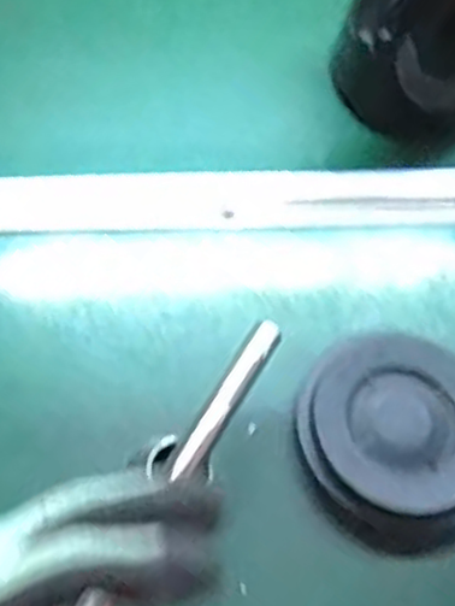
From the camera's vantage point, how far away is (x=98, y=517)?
0.313 metres

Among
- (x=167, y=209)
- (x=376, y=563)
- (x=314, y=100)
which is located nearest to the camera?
(x=376, y=563)

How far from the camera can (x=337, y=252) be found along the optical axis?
2.138 feet

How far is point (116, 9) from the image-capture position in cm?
70.7

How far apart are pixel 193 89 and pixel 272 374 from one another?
25.8cm

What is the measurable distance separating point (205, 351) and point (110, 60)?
0.856 feet

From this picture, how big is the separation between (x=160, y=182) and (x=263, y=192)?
0.250ft

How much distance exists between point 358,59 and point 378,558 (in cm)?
37.4

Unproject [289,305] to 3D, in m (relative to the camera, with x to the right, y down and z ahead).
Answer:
(0.042, 0.001, 0.619)

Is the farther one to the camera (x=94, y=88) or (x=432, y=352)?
(x=94, y=88)

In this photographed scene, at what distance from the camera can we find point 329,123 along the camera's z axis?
709mm

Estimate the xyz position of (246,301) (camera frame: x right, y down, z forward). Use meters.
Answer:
(0.012, -0.002, 0.617)

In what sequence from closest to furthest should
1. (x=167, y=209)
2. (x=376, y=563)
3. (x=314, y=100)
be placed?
(x=376, y=563) → (x=167, y=209) → (x=314, y=100)

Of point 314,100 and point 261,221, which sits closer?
point 261,221

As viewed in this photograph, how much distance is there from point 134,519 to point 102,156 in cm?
41.8

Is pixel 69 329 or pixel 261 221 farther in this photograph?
pixel 261 221

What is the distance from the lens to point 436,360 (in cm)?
58.2

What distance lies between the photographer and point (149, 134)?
68.5 centimetres

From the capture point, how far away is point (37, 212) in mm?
615

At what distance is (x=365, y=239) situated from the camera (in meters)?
0.659

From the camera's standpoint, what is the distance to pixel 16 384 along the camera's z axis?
56.7 centimetres

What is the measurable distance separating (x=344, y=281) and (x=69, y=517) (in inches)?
14.54

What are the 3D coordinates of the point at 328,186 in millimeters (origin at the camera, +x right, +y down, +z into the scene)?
(74, -88, 665)
